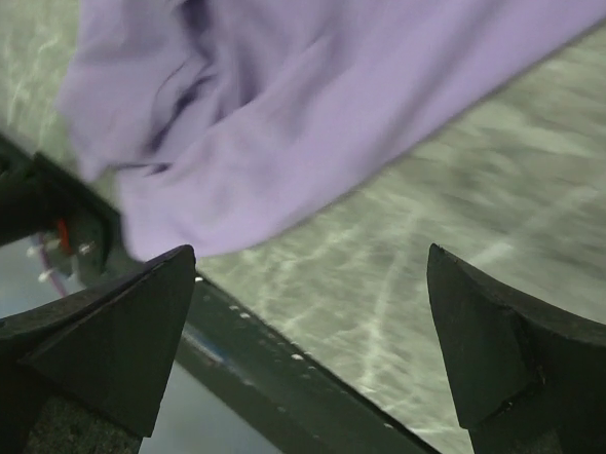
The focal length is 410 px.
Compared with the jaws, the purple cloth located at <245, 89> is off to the left.
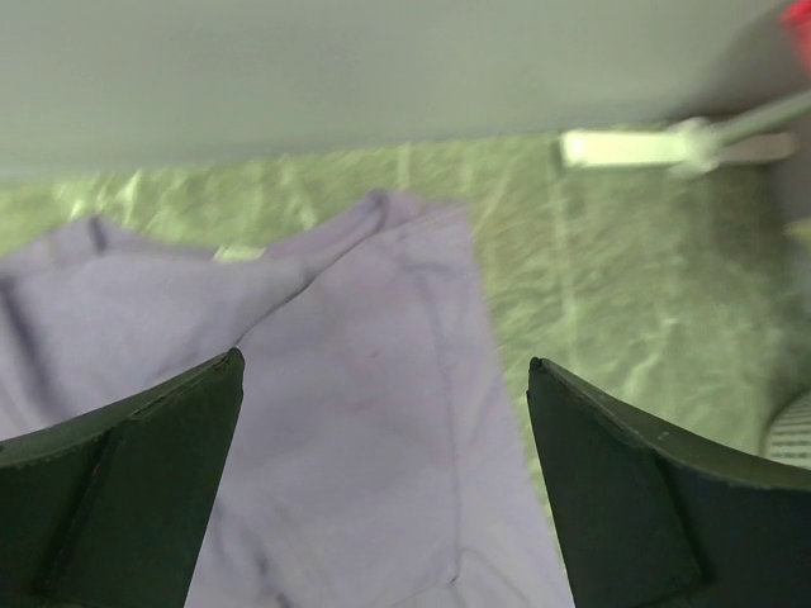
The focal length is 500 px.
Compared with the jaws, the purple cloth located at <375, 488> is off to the left.
